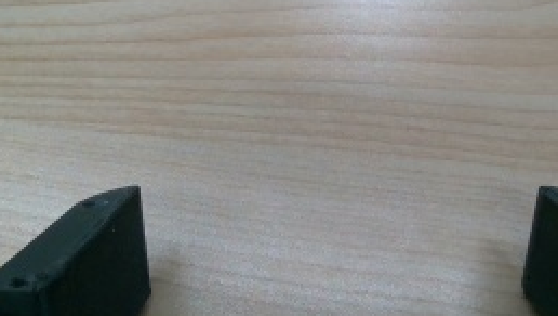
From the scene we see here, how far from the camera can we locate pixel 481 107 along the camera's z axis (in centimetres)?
12.3

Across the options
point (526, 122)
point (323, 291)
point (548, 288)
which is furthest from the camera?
point (526, 122)

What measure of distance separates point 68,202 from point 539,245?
0.333 feet

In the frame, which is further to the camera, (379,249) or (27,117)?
(27,117)

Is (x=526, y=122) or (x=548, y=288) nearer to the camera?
(x=548, y=288)

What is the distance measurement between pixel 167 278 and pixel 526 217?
3.26 inches

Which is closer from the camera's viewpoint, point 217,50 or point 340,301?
point 340,301

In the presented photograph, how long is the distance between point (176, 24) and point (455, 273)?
0.338ft

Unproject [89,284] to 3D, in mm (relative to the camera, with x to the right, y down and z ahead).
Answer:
(-28, 19, 69)

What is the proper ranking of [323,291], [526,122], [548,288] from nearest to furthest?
[548,288]
[323,291]
[526,122]

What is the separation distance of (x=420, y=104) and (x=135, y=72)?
7.8 centimetres

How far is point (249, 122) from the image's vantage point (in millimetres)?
123

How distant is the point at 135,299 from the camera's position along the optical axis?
0.092m

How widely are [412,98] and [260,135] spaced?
41 mm

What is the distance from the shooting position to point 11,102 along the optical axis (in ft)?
0.423

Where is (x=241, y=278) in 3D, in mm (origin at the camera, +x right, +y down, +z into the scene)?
(-8, 26, 101)

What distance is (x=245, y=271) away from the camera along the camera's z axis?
0.335 feet

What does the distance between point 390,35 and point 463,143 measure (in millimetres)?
40

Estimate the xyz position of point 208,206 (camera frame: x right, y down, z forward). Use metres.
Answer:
(-0.016, 0.012, 0.110)

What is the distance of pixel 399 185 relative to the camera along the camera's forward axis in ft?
0.366

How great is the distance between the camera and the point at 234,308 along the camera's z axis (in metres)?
0.098

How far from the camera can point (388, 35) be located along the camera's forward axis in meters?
0.137

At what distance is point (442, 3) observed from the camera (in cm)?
14.3
